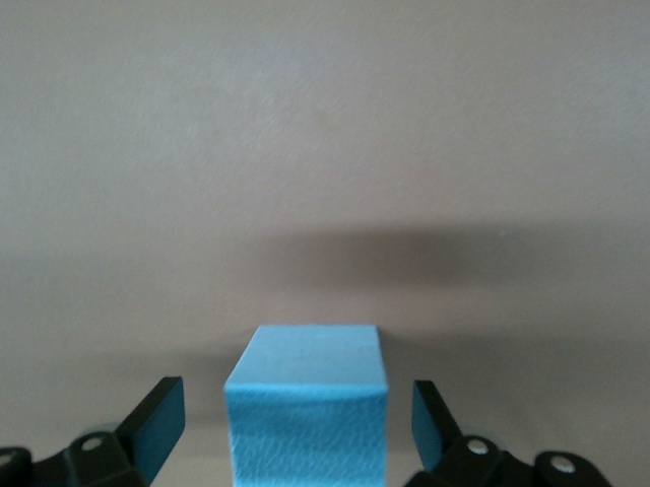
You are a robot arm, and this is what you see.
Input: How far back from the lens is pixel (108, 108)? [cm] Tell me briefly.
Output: Along the camera's viewing axis, pixel (108, 108) is 18.8 cm out.
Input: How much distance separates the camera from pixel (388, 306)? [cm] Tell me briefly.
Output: The camera sees pixel (388, 306) at a depth of 19.7 cm.
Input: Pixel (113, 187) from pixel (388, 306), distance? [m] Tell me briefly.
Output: The straight-line distance between pixel (113, 187) and pixel (388, 306) is 0.149 m.
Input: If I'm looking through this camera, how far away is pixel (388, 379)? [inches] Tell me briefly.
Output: The distance from the camera to pixel (388, 379) is 8.0 in.
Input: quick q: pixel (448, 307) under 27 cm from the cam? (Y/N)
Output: Y
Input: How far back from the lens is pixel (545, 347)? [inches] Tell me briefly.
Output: The distance from the camera to pixel (545, 347) is 7.7 in.
